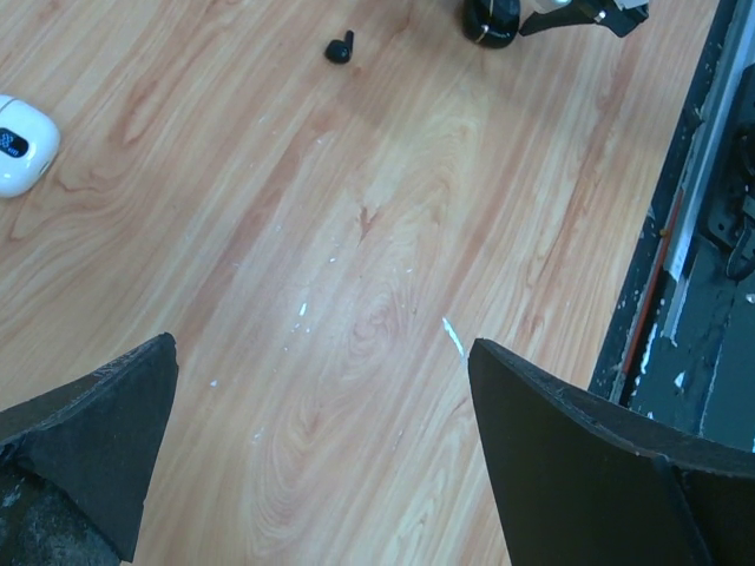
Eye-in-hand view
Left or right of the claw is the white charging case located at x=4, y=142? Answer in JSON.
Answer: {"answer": "left"}
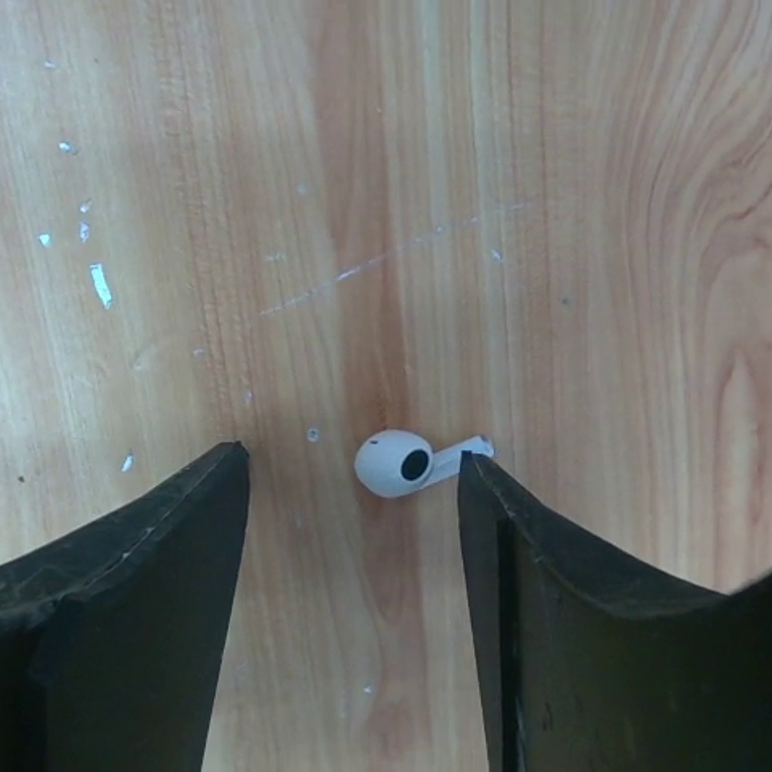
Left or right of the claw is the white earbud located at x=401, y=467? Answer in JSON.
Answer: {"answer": "right"}
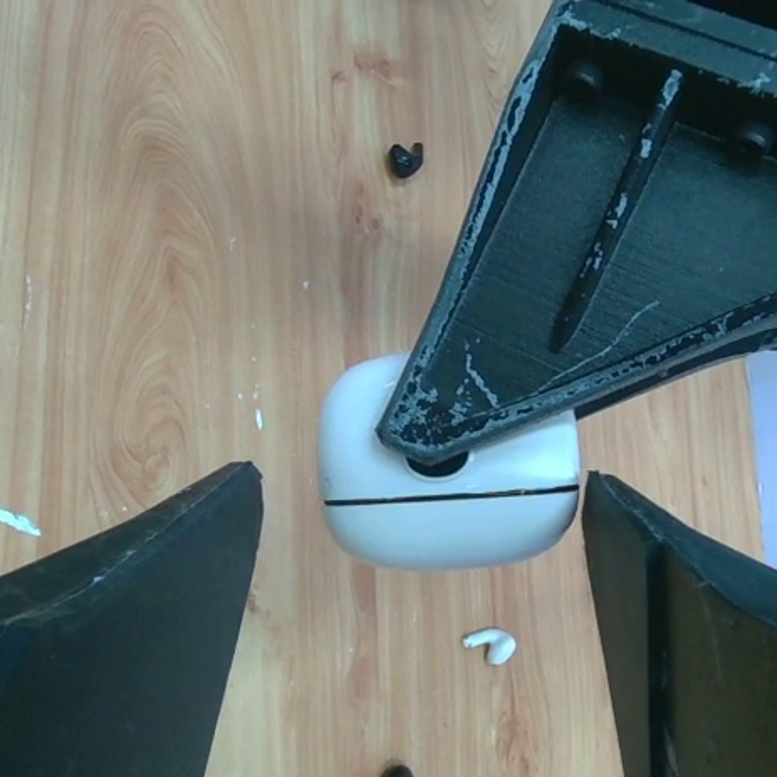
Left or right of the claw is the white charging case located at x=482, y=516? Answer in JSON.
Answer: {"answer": "right"}
